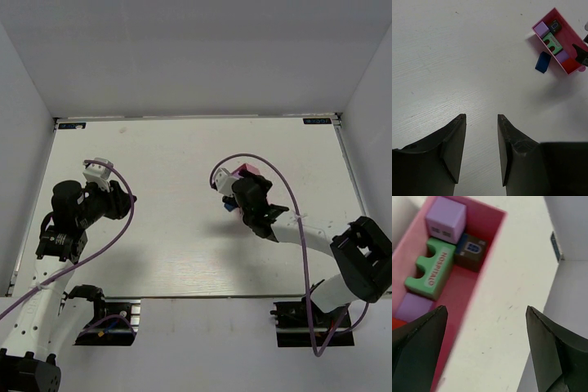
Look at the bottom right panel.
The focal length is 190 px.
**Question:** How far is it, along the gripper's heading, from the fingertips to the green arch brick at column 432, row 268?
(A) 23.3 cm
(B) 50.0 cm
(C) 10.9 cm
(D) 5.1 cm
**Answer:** D

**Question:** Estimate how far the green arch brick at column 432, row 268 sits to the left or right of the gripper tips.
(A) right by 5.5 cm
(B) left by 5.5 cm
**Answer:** B

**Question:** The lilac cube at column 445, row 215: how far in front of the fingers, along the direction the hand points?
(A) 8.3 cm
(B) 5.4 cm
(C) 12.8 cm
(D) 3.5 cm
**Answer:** A

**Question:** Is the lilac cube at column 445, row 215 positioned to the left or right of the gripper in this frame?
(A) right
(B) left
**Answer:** B

